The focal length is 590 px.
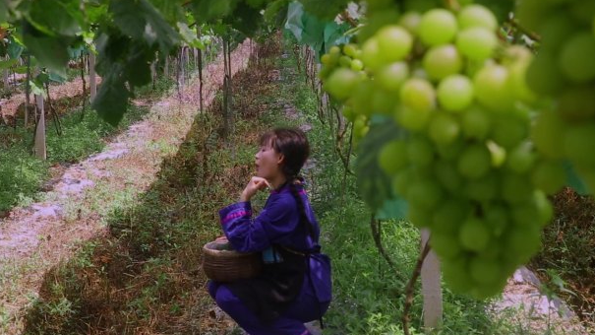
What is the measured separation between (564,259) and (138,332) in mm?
3085

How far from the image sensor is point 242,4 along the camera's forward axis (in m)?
1.71

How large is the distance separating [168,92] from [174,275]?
31.2 feet

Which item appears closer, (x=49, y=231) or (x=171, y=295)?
(x=171, y=295)

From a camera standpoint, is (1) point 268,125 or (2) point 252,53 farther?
(2) point 252,53

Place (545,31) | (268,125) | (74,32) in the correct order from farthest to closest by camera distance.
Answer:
1. (268,125)
2. (74,32)
3. (545,31)

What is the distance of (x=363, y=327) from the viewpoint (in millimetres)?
3060

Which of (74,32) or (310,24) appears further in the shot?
(310,24)

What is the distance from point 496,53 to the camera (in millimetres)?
474

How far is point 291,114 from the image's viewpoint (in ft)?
30.1

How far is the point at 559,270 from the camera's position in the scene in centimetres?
432

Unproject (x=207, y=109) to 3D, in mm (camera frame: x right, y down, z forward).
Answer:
(-1522, -968, 9988)

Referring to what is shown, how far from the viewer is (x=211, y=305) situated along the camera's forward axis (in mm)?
4001

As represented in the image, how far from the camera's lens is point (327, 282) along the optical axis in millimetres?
3230

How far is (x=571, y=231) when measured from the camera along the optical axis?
4849 mm

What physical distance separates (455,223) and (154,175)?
669 centimetres

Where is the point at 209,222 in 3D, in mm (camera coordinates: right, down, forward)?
(-793, 495, 5378)

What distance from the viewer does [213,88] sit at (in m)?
12.6

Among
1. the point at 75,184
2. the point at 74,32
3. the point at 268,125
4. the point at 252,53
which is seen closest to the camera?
the point at 74,32

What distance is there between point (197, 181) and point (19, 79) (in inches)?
488

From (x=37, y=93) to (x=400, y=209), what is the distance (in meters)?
7.22

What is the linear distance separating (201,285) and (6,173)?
3.54m

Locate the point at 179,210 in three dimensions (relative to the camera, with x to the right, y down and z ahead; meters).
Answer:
(-1.13, 0.41, 5.70)
